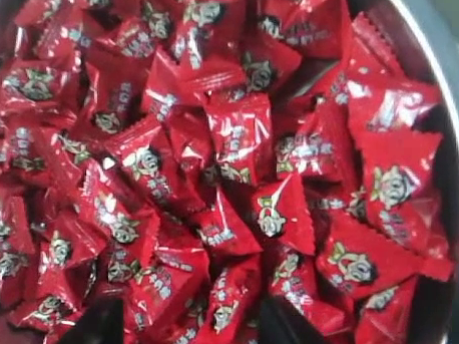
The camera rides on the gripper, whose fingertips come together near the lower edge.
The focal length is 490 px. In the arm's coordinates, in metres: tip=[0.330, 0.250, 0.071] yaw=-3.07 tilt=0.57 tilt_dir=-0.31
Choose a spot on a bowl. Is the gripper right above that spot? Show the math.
Bowl: pixel (448, 312)
Where the gripper would land: (289, 262)
Gap right in the image ≈ 0.052 m
Gap up in the image ≈ 0.000 m
Image right, in the arm's axes = (cos(yaw), sin(yaw)) = (cos(-3.07), sin(-3.07)) = (-0.997, -0.072)
Image up, in the arm's axes = (-sin(yaw), cos(yaw)) = (0.072, -0.997)
Move = gap right × image right + gap up × image up = 0.052 × (-0.997, -0.072) + 0.000 × (0.072, -0.997) = (-0.052, -0.004) m
Target = tip + move = (0.330, 0.250) + (-0.052, -0.004) = (0.278, 0.246) m
Length of the move = √((-0.052)² + (-0.004)²) = 0.052 m
Lined up (within 0.02 m)? 0.052 ≥ 0.02, so no
